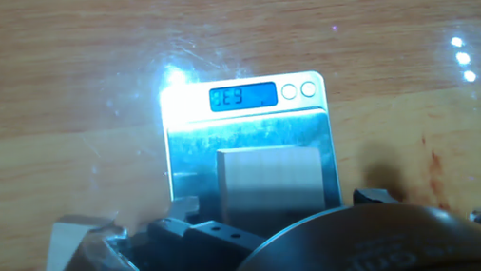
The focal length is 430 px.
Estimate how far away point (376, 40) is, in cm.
29.2
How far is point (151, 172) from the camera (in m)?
0.279
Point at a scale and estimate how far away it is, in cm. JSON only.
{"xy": [251, 150], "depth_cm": 21.6}
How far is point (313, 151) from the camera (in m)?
0.217
